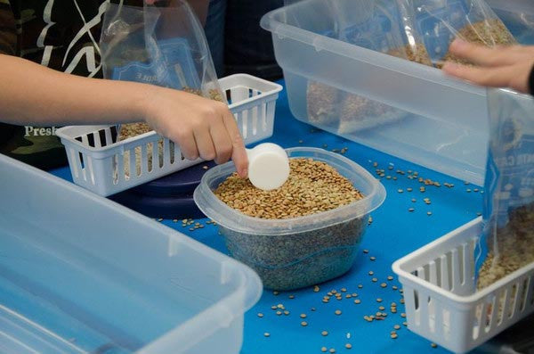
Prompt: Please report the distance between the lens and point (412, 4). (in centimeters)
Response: Approximately 133.3cm.

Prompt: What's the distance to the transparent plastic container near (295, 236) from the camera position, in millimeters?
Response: About 1079mm.

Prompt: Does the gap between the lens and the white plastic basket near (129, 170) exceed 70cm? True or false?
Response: True

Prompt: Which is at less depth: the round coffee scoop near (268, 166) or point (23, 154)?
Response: The round coffee scoop near (268, 166).

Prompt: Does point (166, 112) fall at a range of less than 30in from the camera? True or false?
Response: False

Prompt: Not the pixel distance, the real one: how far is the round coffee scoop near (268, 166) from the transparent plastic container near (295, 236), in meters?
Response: Approximately 0.068m.

